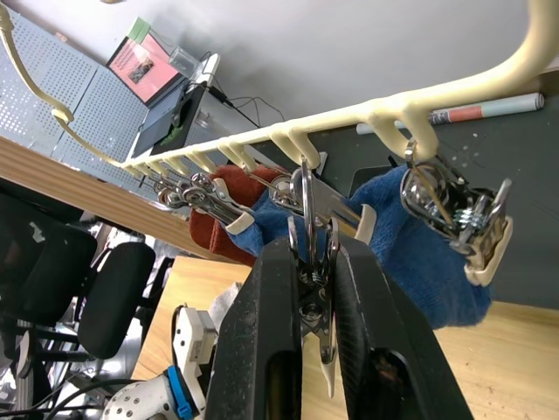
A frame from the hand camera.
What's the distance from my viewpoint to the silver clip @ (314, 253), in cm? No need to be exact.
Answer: 9 centimetres.
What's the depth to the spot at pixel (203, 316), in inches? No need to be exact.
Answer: 13 inches.
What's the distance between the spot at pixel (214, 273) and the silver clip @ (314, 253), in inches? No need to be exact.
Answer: 20 inches.
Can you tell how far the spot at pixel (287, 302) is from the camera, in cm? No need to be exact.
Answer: 7 centimetres.
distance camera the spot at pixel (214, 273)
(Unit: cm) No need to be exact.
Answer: 57 centimetres.
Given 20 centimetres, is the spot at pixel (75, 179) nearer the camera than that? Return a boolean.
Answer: False
